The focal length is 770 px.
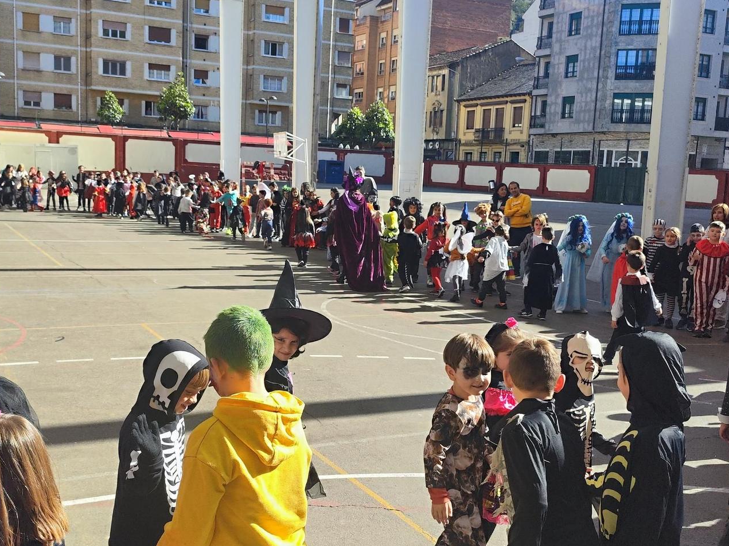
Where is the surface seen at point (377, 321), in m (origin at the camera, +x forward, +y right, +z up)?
(12.70, 0.20, -0.79)

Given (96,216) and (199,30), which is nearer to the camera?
(96,216)

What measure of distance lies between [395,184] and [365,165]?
3837cm

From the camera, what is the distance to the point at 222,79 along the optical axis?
30.1 metres

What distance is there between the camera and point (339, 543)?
198 inches

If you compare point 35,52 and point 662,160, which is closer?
point 662,160

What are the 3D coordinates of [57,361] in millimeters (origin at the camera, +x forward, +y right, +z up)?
(9090, -3659, -1054)

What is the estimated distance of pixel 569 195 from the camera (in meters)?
46.3

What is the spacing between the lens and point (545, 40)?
61.4m

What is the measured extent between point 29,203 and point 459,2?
192 ft

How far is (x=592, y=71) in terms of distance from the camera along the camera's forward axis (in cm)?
5711

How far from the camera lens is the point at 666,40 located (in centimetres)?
1512

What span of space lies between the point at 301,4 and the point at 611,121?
3667 cm

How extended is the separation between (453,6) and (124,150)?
145ft

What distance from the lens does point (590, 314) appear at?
14.2m

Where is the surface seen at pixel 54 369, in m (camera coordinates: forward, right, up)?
(8.71, -3.55, -1.11)

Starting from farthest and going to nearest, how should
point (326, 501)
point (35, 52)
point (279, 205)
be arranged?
point (35, 52)
point (279, 205)
point (326, 501)

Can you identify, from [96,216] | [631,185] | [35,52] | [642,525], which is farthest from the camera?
[35,52]

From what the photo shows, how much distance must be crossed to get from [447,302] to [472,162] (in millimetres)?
39692

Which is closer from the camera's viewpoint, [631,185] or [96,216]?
[96,216]

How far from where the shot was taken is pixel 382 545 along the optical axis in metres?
5.07

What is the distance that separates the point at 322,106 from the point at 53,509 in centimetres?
7017

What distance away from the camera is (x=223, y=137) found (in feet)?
101
